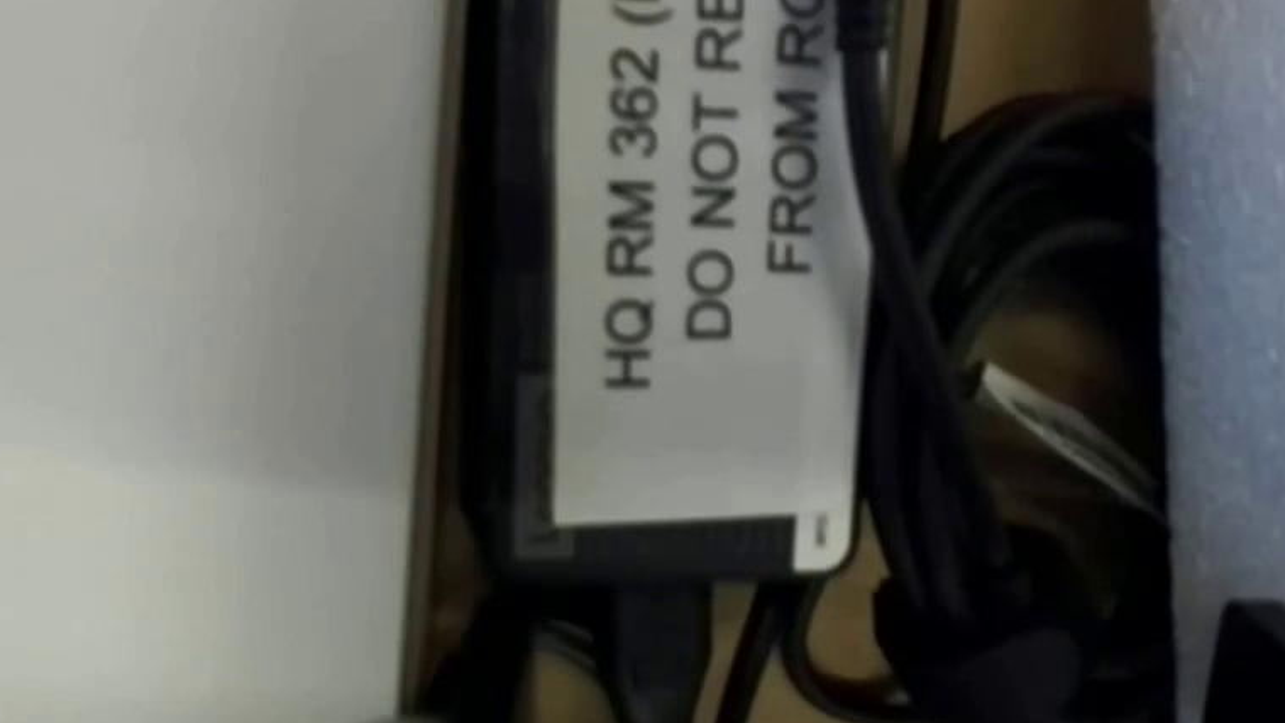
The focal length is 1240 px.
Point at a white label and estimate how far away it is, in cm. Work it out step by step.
Location: (710, 220)
Edge pixels: (555, 227), (863, 228)
Span in the image = √((863 − 555)² + (228 − 227)²) = 308 px
Real span ≈ 4.0 cm
Depth = focal length × real span / span in the image = 1240 × 4.0 / 308 = 16.1 cm
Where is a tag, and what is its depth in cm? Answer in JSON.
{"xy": [1048, 419], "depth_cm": 18.0}
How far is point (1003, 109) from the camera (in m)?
0.179
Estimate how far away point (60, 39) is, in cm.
16.5
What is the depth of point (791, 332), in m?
0.163
